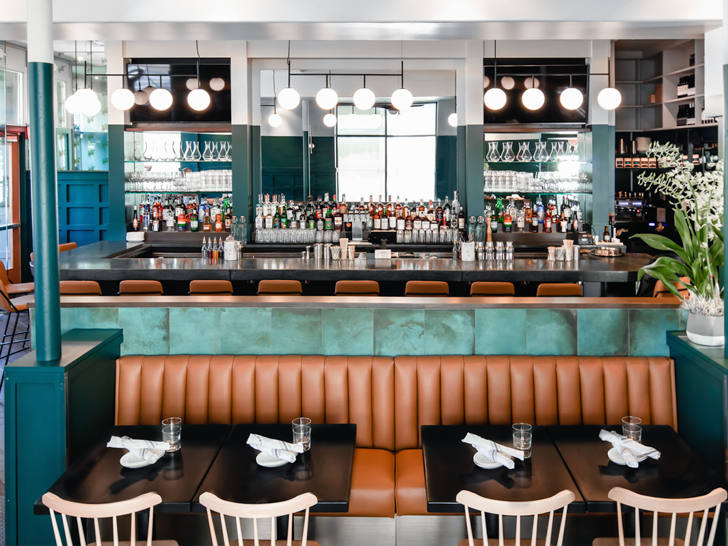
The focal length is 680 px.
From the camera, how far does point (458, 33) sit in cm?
512

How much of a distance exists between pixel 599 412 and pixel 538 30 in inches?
114

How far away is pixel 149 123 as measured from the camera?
8.37 metres

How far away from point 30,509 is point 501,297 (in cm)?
284

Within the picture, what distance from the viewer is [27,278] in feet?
33.6

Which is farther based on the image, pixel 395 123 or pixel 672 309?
pixel 395 123

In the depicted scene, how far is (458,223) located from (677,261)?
4.51 m

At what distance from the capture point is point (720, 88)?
16.4 feet

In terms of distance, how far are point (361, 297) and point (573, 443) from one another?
5.04 feet

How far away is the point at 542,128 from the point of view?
8.61m

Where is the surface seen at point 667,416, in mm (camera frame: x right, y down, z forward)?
(1565, 739, 3553)

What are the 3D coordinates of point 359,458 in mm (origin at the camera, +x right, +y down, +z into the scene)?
(-22, 924, 3380)

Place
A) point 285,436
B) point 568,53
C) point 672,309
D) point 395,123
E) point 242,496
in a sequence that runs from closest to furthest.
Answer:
1. point 242,496
2. point 285,436
3. point 672,309
4. point 568,53
5. point 395,123

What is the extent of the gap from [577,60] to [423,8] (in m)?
4.48

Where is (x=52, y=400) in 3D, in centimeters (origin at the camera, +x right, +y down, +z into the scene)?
(-143, 58, 306)

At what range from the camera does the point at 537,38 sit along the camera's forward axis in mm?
5453

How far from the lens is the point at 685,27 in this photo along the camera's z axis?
486 centimetres

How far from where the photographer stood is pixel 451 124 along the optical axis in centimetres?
993

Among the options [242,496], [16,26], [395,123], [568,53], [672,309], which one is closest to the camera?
[242,496]

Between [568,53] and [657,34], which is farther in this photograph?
[568,53]

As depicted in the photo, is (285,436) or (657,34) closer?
(285,436)

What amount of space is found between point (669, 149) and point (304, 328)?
2169mm

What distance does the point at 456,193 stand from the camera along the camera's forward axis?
8.57 meters
